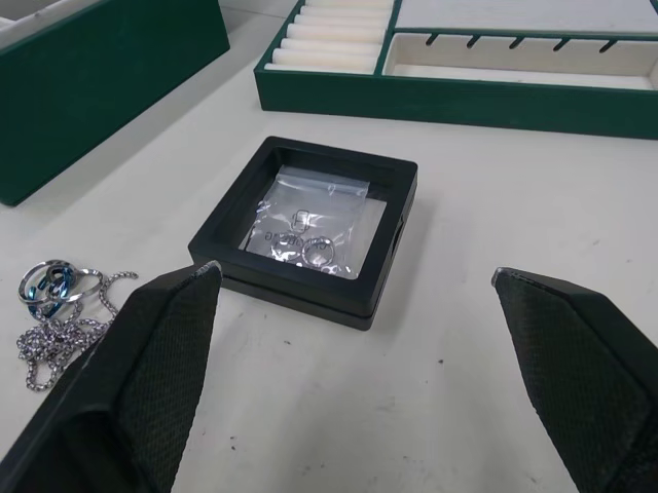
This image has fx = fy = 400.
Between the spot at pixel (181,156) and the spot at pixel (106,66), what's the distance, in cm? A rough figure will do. 6 cm
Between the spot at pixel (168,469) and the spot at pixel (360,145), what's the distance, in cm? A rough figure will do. 16 cm
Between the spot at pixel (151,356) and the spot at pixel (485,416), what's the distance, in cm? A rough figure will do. 10 cm
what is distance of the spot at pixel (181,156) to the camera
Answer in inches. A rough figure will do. 8 in
